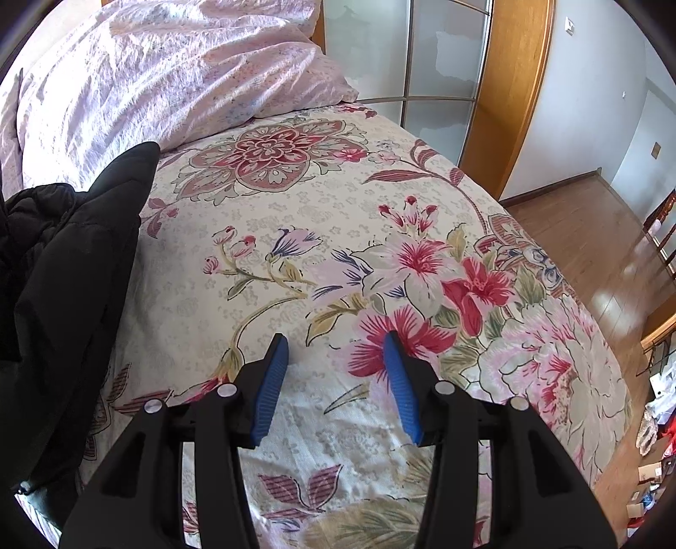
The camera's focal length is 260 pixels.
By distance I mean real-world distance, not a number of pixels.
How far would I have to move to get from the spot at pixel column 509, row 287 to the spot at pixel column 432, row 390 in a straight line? 109mm
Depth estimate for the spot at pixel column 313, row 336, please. 129mm
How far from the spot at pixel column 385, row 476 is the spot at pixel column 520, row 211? 1621mm
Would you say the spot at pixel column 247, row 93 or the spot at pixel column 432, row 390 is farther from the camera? the spot at pixel column 247, row 93
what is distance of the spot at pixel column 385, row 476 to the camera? 90mm
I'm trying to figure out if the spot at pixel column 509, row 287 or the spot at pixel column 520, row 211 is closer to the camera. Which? the spot at pixel column 509, row 287
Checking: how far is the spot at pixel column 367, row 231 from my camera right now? 169mm
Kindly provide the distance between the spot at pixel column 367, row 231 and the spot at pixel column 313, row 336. 79mm
